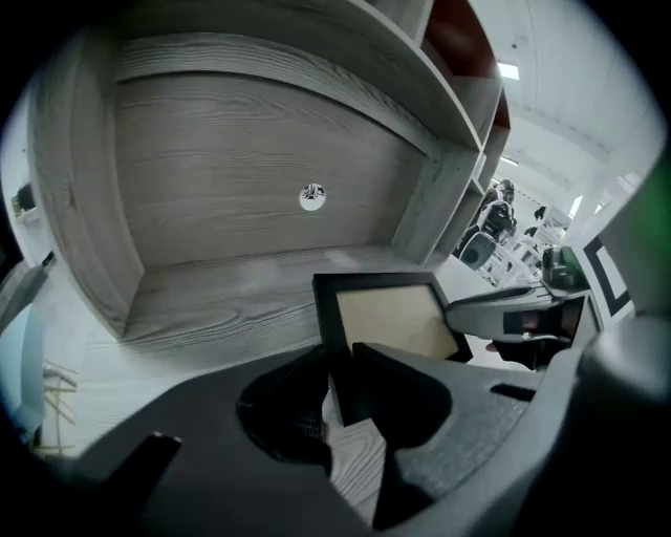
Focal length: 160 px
Input: Estimate depth: the surface at (266, 141). [centimetres] No need to be exact.
Output: 18
Input: Identify the one closer to the camera: the wooden shelf seen at (209, 299) or the surface at (402, 144). Not visible? Then just say "n/a".
Output: wooden shelf seen at (209, 299)
